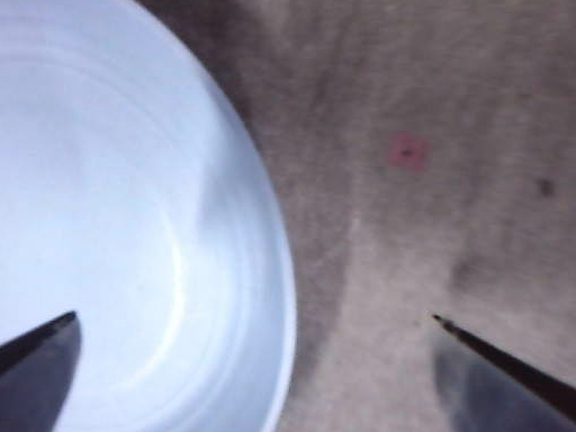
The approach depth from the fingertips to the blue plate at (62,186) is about 61 mm.
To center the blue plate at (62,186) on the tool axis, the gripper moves 72 mm to the left and 20 mm up.
